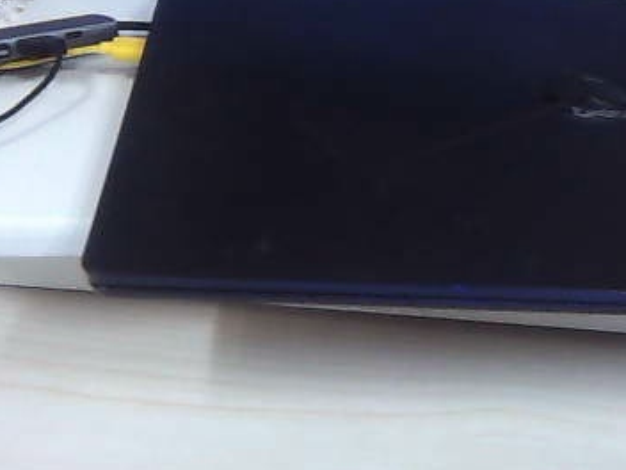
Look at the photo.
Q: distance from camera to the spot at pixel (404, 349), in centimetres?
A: Looks like 31.4cm.
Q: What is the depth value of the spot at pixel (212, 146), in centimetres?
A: About 27.5cm from the camera.
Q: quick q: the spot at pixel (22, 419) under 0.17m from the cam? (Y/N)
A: N
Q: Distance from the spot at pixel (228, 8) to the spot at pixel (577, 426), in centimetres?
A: roughly 23.1cm
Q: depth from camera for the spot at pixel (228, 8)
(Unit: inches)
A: Estimated at 14.5in.
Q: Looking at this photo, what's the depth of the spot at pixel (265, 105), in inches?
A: Close to 11.8in.
